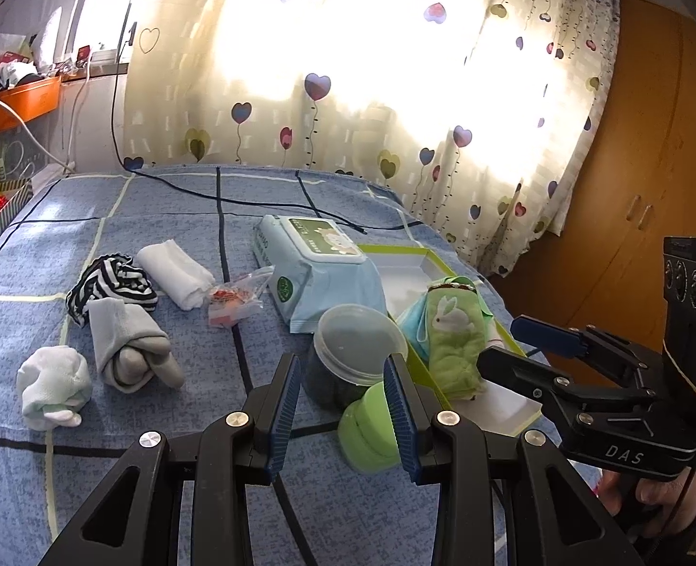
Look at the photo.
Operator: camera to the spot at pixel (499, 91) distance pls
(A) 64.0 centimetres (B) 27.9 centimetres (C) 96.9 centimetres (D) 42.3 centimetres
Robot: A
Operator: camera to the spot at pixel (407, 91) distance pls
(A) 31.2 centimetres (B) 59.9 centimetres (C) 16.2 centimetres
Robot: B
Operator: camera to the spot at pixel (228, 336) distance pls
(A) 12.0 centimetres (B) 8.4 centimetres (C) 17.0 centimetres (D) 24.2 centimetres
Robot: D
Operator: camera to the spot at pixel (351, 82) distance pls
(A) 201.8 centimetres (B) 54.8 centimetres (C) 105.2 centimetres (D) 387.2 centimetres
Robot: B
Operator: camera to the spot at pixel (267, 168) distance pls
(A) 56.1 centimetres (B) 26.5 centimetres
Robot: A
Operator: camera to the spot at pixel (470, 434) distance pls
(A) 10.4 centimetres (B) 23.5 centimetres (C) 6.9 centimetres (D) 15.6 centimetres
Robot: C
